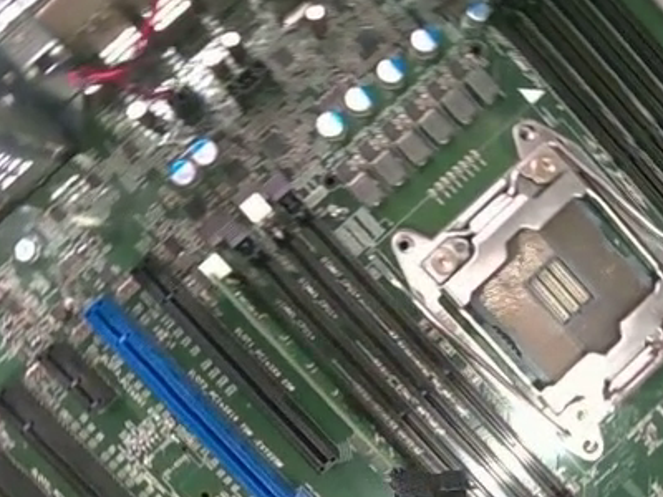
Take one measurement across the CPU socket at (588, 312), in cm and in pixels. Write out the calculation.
Actual size ≈ 8.4 cm
Opposite edges: (477, 198), (649, 375)
Apparent size = √((649 - 477)² + (375 - 198)²) = 247 px
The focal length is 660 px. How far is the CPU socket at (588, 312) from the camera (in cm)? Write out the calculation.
Depth = focal length · actual size / apparent size = 660 · 8.4 / 247 = 22.4 cm
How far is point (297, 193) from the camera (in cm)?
21.8
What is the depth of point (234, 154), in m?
0.216
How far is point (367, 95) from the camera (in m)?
0.212
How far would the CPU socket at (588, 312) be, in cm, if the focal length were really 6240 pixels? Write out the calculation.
Depth = focal length · actual size / apparent size = 6240 · 8.4 / 247 = 212.2 cm
